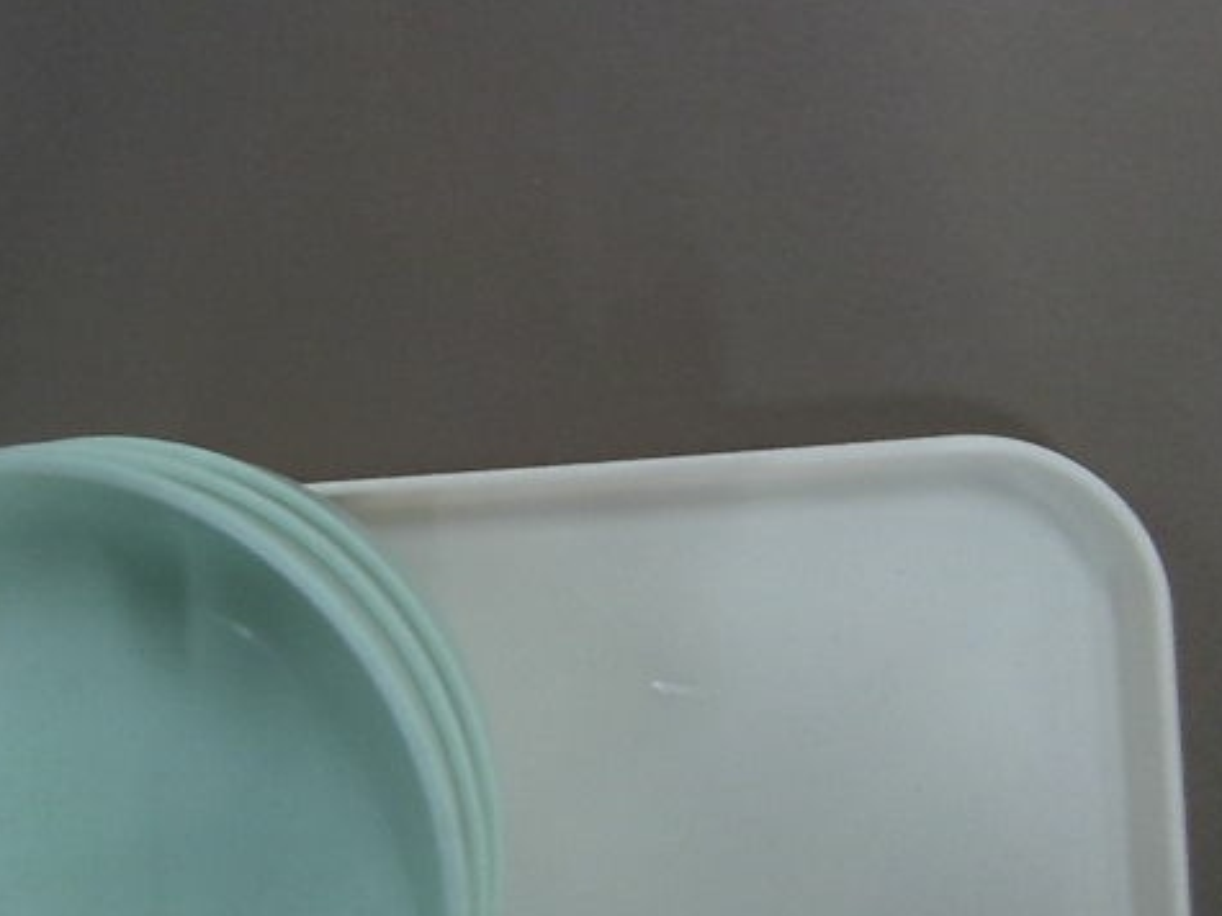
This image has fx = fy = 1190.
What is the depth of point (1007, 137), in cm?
23.1
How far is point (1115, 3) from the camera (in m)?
0.226
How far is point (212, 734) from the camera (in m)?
0.221
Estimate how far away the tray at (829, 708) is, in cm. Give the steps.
Real span ≈ 13.1 cm
Opposite edges: (498, 761), (1176, 721)
Span in pixels = √((1176 - 498)² + (761 - 721)²) = 679 px
Distance from the camera = focal length · real span / span in pixels = 1190 · 13.1 / 679 = 23.0 cm
